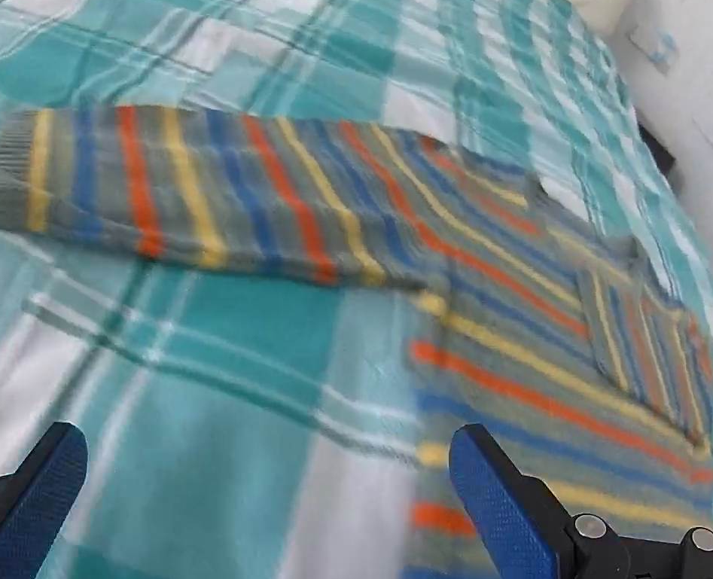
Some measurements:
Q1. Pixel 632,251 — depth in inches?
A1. About 17.2 inches.

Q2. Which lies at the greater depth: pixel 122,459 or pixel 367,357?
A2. Pixel 367,357.

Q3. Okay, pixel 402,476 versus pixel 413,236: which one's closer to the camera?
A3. Pixel 402,476.

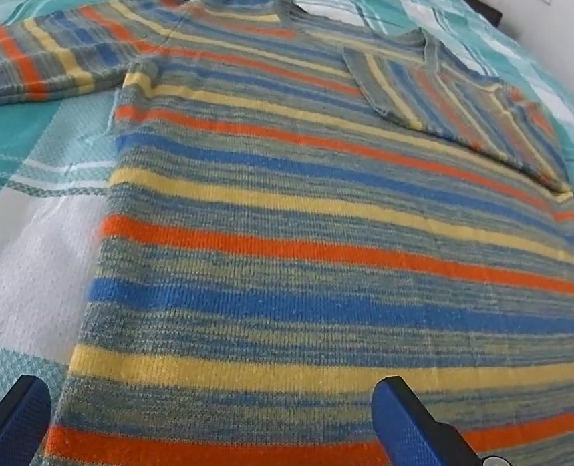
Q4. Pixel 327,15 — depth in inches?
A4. About 15.6 inches.

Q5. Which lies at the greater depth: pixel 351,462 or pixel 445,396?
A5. Pixel 445,396.

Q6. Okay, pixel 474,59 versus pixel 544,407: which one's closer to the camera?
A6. Pixel 544,407.

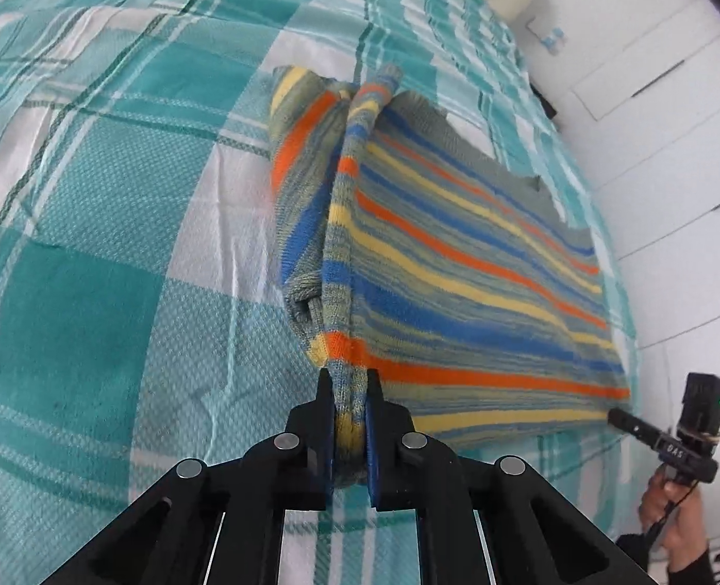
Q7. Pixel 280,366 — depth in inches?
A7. About 4.7 inches.

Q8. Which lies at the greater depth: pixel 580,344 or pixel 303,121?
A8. Pixel 580,344.

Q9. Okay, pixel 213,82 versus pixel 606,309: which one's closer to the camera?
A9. Pixel 213,82.

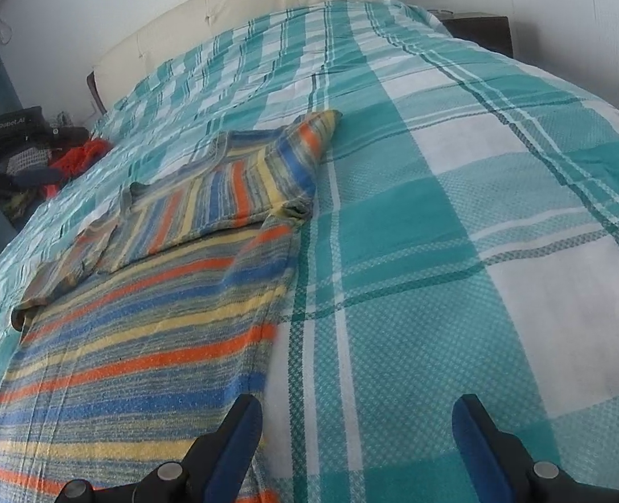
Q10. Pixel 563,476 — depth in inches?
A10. About 2.0 inches.

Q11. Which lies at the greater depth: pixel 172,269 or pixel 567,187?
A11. Pixel 172,269.

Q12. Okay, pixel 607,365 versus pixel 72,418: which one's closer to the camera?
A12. Pixel 607,365.

